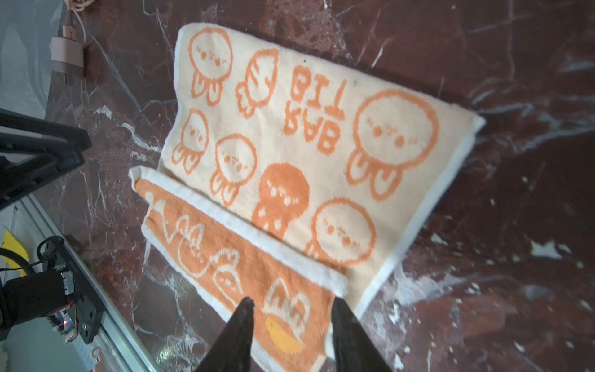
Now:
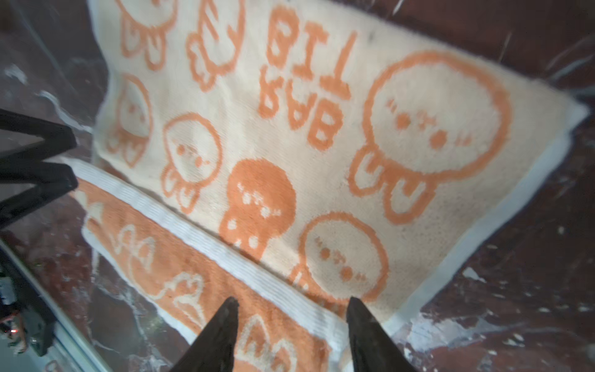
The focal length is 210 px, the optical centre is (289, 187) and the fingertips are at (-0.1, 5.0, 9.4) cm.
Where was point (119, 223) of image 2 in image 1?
[177, 214]
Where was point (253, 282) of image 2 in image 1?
[277, 254]
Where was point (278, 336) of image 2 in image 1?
[295, 292]
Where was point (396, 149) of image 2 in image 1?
[375, 150]
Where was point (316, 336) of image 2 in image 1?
[324, 287]
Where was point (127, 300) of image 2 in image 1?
[170, 285]
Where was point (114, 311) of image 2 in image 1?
[158, 296]
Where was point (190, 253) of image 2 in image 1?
[229, 234]
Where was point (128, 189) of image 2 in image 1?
[185, 189]
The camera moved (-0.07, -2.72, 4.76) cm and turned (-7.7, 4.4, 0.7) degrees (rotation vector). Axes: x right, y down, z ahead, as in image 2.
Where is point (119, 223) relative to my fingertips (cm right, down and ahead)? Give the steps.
In image 1: (177, 214)
Lens distortion: small
Corrected for the turn = (177, 214) rotated by (7.7, -4.4, -0.7) degrees = (157, 188)
Parallax in x = 157 - 119 = 38 px
Pixels from centre = 157 - 289 = -132 px
Depth = (focal length · move right - pixels from centre · move ahead) / parallax = (210 · (-0.07) - (-132) · 4.76) / 38 = (-14.7 - (-628.32)) / 38 = 613.62 / 38 = 16.1 cm
Right of the camera ≈ -13.0 cm
Down from the camera ≈ 2.6 cm
Offset = (right, down, depth) - fingertips = (-13.0, 2.6, 16.1) - (-0.1, 5.0, 9.4) = (-12.9, -2.4, 6.7) cm
Between the fingers? no
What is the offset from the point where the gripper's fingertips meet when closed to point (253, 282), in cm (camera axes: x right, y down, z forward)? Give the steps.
In image 1: (277, 254)
Lens distortion: small
Corrected for the turn = (277, 254) rotated by (7.7, -4.4, -0.7) degrees = (262, 225)
Parallax in y = 225 - 282 = -57 px
Pixels from centre = 225 - 187 = 38 px
Depth = (focal length · move down - pixels from centre · move ahead) / parallax = (210 · (-2.72) - 38 · 4.76) / (-57) = (-571.2 - 180.88) / (-57) = -752.08 / (-57) = 13.2 cm
Right of the camera ≈ -2.3 cm
Down from the camera ≈ 5.6 cm
Offset = (right, down, depth) - fingertips = (-2.3, 5.6, 13.2) - (-0.1, 5.0, 9.4) = (-2.2, 0.6, 3.8) cm
Between the fingers? no
